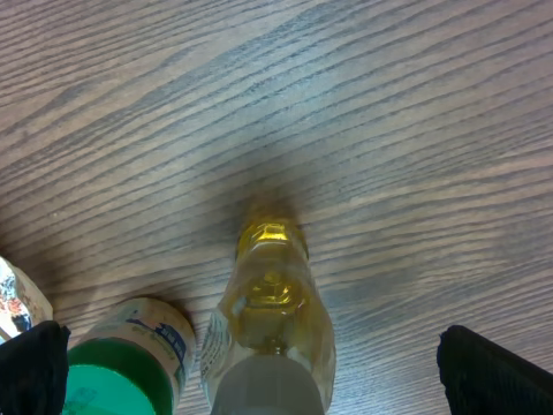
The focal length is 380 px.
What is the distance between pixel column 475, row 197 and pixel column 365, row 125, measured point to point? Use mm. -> 83 mm
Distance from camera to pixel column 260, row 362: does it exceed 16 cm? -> no
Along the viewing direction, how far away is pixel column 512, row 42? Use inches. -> 8.9 in
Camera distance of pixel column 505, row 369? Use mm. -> 74 mm
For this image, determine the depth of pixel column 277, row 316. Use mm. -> 114 mm
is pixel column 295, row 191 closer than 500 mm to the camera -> yes
